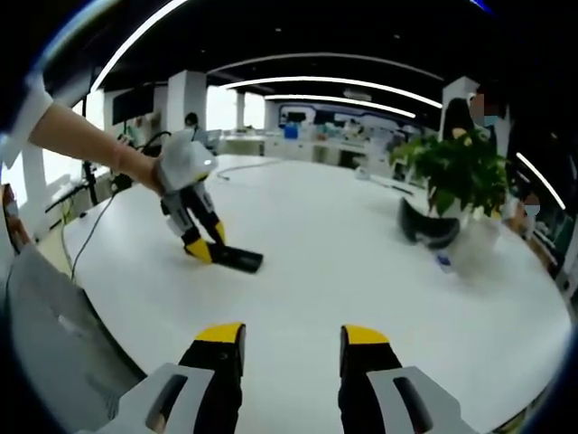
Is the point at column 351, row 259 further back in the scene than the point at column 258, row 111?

no

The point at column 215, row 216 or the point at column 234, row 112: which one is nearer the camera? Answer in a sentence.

Comparing the point at column 215, row 216 with the point at column 234, row 112, the nearer to the camera is the point at column 215, row 216.

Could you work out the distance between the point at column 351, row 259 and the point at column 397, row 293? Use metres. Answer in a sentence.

The segment joining the point at column 351, row 259 and the point at column 397, row 293 has a length of 0.106 m.

